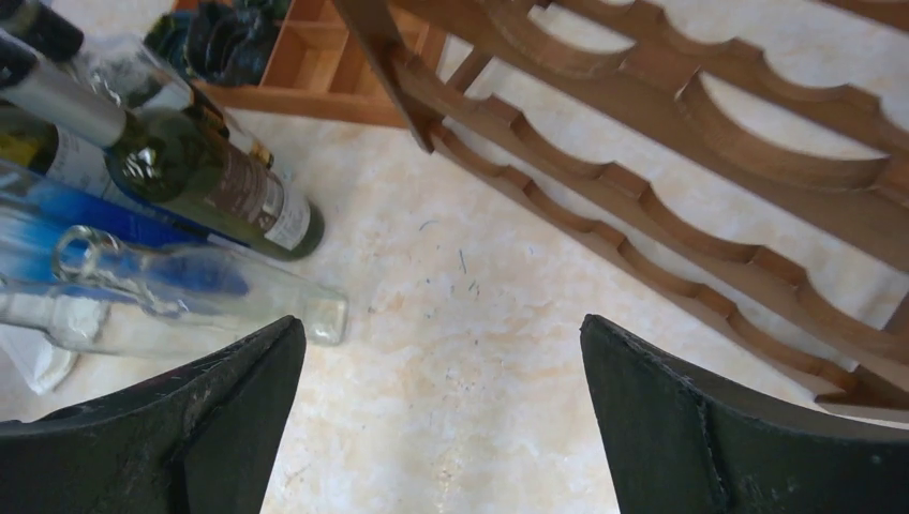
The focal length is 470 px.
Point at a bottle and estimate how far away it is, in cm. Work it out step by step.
Location: (178, 168)
Opposite edges: (135, 199), (173, 110)
Span in the image = sqrt((173 - 135)^2 + (199 - 110)^2) = 97 px
Actual span ≈ 6.8 cm
Depth = focal length * actual span / span in the image = 470 * 6.8 / 97 = 32.9 cm
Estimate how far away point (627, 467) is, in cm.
11.1
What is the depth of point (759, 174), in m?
0.182
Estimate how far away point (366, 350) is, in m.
0.453
